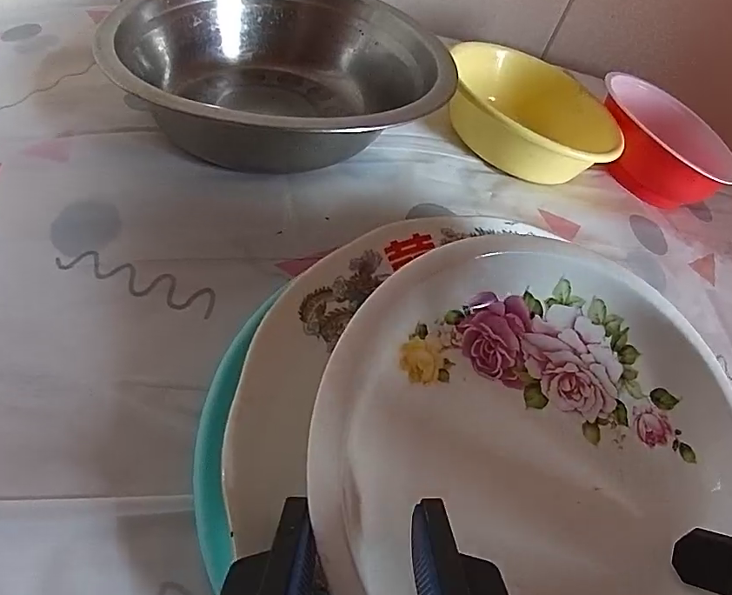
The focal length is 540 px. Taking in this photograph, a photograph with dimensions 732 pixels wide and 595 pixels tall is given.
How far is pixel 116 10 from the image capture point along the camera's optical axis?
22.3cm

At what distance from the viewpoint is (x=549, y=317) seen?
0.179 metres

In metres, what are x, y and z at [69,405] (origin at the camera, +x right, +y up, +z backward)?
(-0.099, -0.033, -0.157)

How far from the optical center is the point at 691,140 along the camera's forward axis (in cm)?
34.5

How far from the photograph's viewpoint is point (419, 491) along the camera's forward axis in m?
0.137

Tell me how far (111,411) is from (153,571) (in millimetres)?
55

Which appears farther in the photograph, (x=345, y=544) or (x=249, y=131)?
(x=249, y=131)

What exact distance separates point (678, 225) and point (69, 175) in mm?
367

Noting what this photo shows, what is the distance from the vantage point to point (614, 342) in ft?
0.585

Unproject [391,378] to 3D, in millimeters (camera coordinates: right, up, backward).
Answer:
(7, -23, -150)

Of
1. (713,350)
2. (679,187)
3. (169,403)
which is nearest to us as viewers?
(169,403)

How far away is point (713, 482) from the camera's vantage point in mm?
147

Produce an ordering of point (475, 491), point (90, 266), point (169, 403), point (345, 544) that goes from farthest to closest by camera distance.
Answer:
point (90, 266)
point (169, 403)
point (475, 491)
point (345, 544)

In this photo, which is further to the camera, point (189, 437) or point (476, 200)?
point (476, 200)

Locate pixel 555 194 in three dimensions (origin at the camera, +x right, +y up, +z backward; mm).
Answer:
(110, 63, -297)

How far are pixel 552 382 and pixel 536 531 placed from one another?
0.051 m

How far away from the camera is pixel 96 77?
0.879 feet

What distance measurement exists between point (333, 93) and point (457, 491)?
242 mm

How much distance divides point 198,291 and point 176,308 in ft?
0.037

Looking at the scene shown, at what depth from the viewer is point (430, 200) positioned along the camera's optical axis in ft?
0.849

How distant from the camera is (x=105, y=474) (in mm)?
147

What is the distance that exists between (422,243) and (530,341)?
5.2 centimetres

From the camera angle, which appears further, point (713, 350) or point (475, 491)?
point (713, 350)
